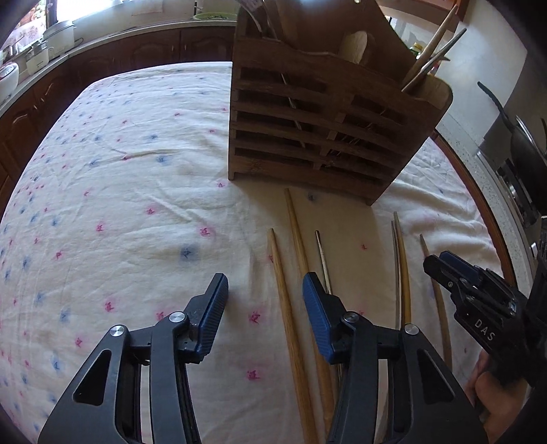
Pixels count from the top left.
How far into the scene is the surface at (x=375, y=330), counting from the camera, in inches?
2.7 in
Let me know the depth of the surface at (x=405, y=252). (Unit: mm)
166 mm
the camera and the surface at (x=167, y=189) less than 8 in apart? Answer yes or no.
yes
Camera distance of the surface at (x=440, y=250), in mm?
176 mm
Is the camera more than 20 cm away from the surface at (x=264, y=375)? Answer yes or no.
no
